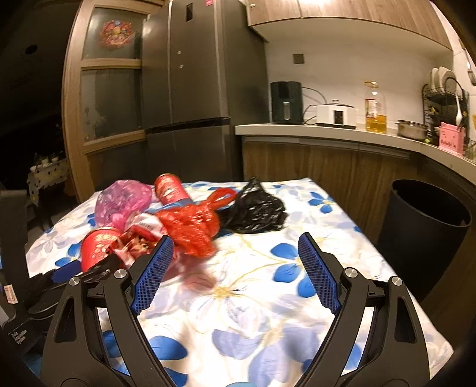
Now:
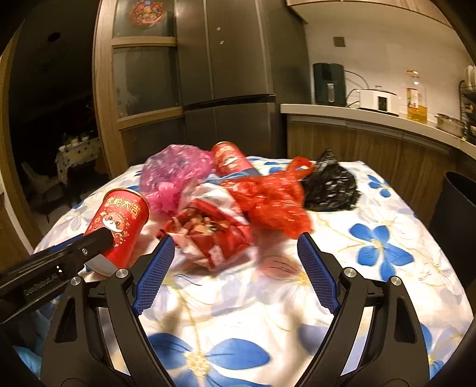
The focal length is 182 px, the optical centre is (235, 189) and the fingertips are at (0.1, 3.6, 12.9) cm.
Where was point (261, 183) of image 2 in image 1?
[179, 215]
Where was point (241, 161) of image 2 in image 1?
[177, 192]
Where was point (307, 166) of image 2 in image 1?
[230, 194]
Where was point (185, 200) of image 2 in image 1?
[128, 226]
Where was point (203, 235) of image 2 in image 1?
[139, 252]
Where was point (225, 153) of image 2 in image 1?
[165, 185]
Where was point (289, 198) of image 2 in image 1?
[201, 225]
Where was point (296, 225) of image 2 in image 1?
[201, 249]
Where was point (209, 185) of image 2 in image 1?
[144, 215]
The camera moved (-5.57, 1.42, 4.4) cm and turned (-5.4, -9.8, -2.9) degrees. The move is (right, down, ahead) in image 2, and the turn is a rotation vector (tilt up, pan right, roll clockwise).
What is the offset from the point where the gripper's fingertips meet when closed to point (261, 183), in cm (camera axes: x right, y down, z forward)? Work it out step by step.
Match in image 1: (179, 215)
Lens distortion: small
With the camera's turn undone = (179, 215) rotated by (5.4, 9.8, 2.9) degrees = (211, 195)
Shift in x = 211 - 261 = -50 px
Pixels from centre = 211 - 235 = -24 px
Depth = (focal length * move right - pixels from centre * move ahead) / shift = (182 * (-5.57) - (-24) * 4.4) / (-50) = (-1013.74 - (-105.6)) / (-50) = -908.14 / (-50) = 18.2 cm
Right of the camera = (x - centre x) * depth / focal length = (261 - 235) * 18.2 / 182 = 2.6 cm
Down from the camera = (y - centre y) * depth / focal length = (183 - 189) * 18.2 / 182 = -0.6 cm
Offset = (right, down, depth) - fingertips = (2.6, -0.6, 18.2) - (0.1, 3.6, 12.9) = (2.5, -4.2, 5.3) cm
Between the fingers? no
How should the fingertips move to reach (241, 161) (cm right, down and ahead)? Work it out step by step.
Match in image 1: (177, 192)
Lens distortion: too large to triangulate
Depth ≈ 27.5 cm
Right of the camera = (x - centre x) * depth / focal length = (241 - 235) * 27.5 / 182 = 0.9 cm
Down from the camera = (y - centre y) * depth / focal length = (161 - 189) * 27.5 / 182 = -4.2 cm
Offset = (right, down, depth) - fingertips = (0.9, -4.2, 27.5) - (0.1, 3.6, 12.9) = (0.8, -7.8, 14.6) cm
Between the fingers? no
